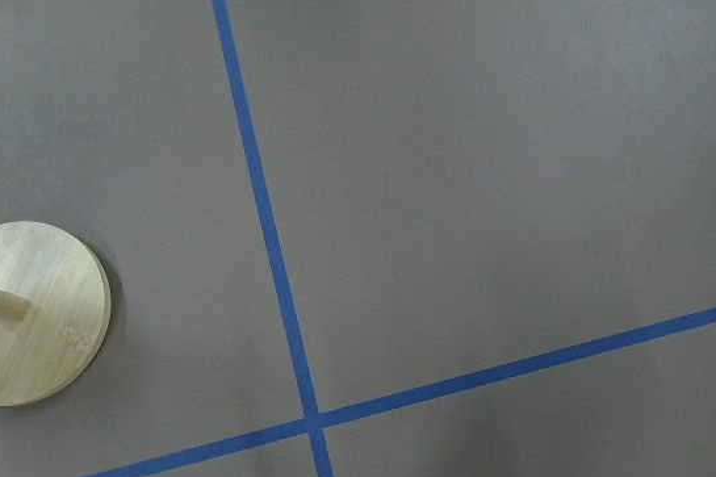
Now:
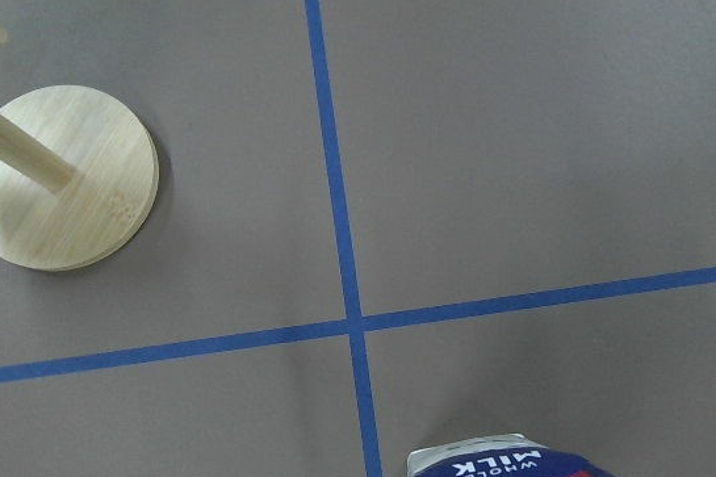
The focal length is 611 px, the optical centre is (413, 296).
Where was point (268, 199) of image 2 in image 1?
[218, 309]
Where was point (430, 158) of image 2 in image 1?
[369, 251]
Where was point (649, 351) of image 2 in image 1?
[598, 415]
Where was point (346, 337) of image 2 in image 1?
[305, 435]
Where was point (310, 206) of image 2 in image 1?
[259, 312]
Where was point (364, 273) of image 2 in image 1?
[317, 371]
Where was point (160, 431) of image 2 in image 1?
out of view
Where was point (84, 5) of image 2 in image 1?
[24, 141]
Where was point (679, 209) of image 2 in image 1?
[612, 273]
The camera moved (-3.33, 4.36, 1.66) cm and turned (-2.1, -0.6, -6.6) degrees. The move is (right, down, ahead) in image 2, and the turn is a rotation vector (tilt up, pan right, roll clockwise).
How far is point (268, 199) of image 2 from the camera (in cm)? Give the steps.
In image 1: (218, 309)
Lens distortion: small
Corrected for the turn = (218, 309) rotated by (2.1, 0.6, 6.6) degrees = (226, 265)
Disparity in y = 265 − 199 = 66 px
Pixels from centre = 265 − 296 = -31 px
Depth = (focal length × move down − pixels from centre × move ahead) / disparity = (611 × 4.36 − (-31) × 1.66) / 66 = (2663.96 − (-51.46)) / 66 = 2715.42 / 66 = 41.1 cm
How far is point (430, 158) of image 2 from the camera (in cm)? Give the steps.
In image 1: (369, 251)
Lens distortion: small
Corrected for the turn = (369, 251) rotated by (2.1, 0.6, 6.6) degrees = (382, 224)
Disparity in y = 224 − 158 = 66 px
Pixels from centre = 224 − 296 = -72 px
Depth = (focal length × move down − pixels from centre × move ahead) / disparity = (611 × 4.36 − (-72) × 1.66) / 66 = (2663.96 − (-119.52)) / 66 = 2783.48 / 66 = 42.2 cm
